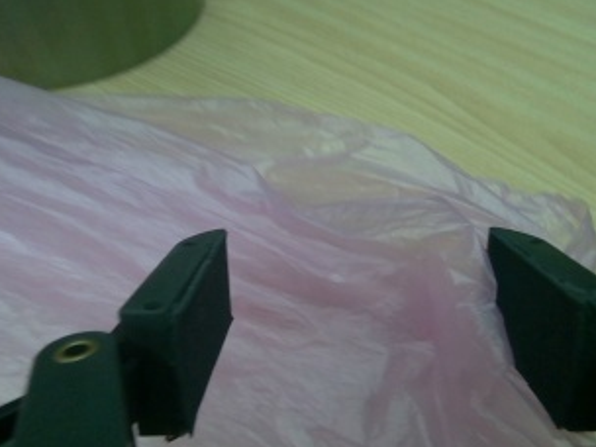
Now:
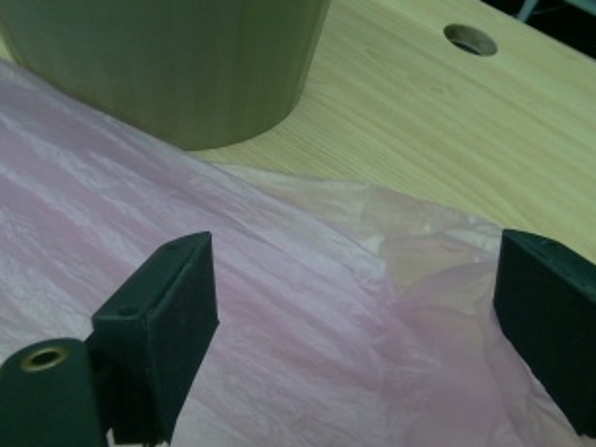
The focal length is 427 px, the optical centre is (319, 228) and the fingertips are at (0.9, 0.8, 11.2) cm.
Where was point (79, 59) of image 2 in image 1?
out of view
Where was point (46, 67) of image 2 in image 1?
out of view
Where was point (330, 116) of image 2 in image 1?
[234, 33]
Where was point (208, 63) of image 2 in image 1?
out of view
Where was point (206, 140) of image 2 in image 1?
[76, 73]
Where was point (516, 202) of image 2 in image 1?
[459, 98]
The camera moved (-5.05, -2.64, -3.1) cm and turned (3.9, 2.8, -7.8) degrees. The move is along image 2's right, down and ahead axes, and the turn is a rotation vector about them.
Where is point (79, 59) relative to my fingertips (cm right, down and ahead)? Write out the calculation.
In image 1: out of view, so can't triangulate
Depth ≈ 17.8 cm
Right of the camera = (x - centre x) × depth / focal length = (79 - 319) × 17.8 / 427 = -10.0 cm
Down from the camera = (y - centre y) × depth / focal length = (59 - 228) × 17.8 / 427 = -7.0 cm
From the fingertips = (right, down, depth) - fingertips = (-10.0, -7.0, 17.8) - (0.9, 0.8, 11.2) = (-10.9, -7.8, 6.6) cm
Between the fingers? no
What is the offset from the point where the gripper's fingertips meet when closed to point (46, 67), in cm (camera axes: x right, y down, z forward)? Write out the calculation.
In image 1: out of view, so can't triangulate
Depth ≈ 19.2 cm
Right of the camera = (x - centre x) × depth / focal length = (46 - 319) × 19.2 / 427 = -12.3 cm
Down from the camera = (y - centre y) × depth / focal length = (67 - 228) × 19.2 / 427 = -7.2 cm
From the fingertips = (right, down, depth) - fingertips = (-12.3, -7.2, 19.2) - (0.9, 0.8, 11.2) = (-13.2, -8.0, 8.0) cm
Between the fingers? no
